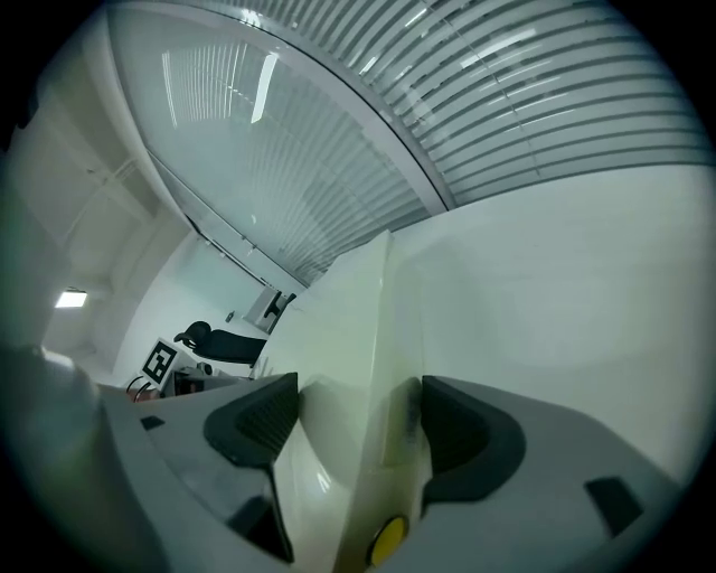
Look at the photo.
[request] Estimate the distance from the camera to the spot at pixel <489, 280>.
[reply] 0.120 meters
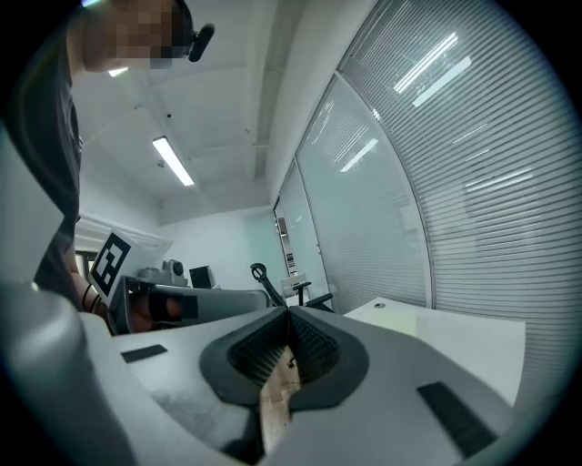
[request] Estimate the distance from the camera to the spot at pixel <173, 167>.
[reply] 1.560 meters
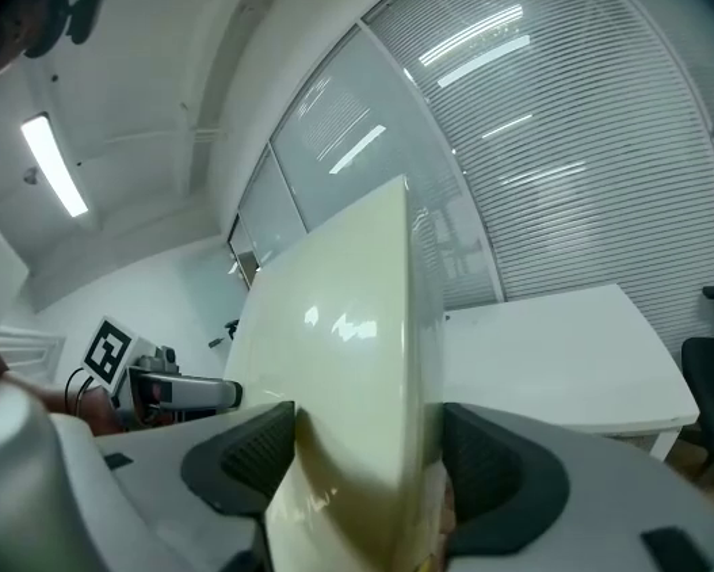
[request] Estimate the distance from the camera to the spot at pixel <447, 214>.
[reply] 0.812 meters
